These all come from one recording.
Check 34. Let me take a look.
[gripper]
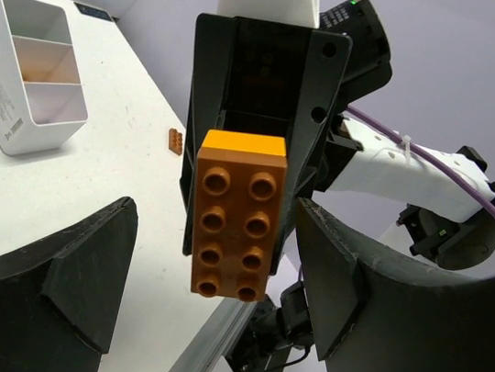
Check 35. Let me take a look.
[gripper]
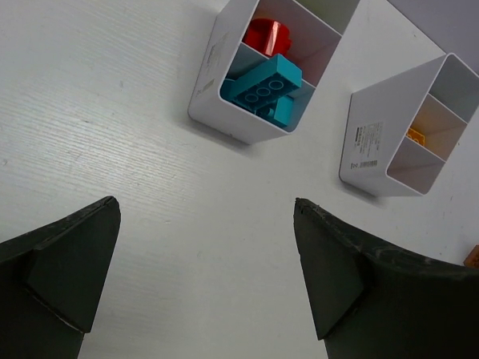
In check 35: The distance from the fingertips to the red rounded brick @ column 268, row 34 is 20.2 cm.
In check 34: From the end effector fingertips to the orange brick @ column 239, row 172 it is 2.9 cm.
